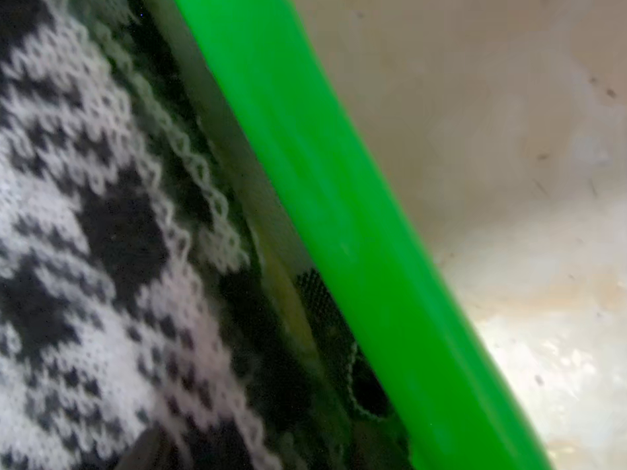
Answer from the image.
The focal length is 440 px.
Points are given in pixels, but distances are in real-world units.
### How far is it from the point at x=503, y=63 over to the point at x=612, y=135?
The actual distance between the point at x=503, y=63 and the point at x=612, y=135 is close to 0.033 meters.

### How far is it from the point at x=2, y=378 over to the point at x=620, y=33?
The actual distance between the point at x=2, y=378 and the point at x=620, y=33 is close to 0.177 meters.

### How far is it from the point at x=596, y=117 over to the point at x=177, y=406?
The actual distance between the point at x=596, y=117 and the point at x=177, y=406 is close to 0.128 meters.

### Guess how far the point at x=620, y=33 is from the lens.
The range from the camera to the point at x=620, y=33 is 0.124 meters.

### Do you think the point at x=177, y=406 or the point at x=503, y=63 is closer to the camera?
The nearer to the camera, of the point at x=177, y=406 and the point at x=503, y=63, is the point at x=177, y=406.

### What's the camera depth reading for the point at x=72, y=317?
The range from the camera to the point at x=72, y=317 is 0.097 meters.

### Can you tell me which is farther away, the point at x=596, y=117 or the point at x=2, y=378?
In terms of distance to the camera, between the point at x=596, y=117 and the point at x=2, y=378 the larger belongs to the point at x=596, y=117.

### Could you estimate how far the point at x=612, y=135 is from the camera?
Seen from the camera, the point at x=612, y=135 lies at a depth of 0.129 meters.

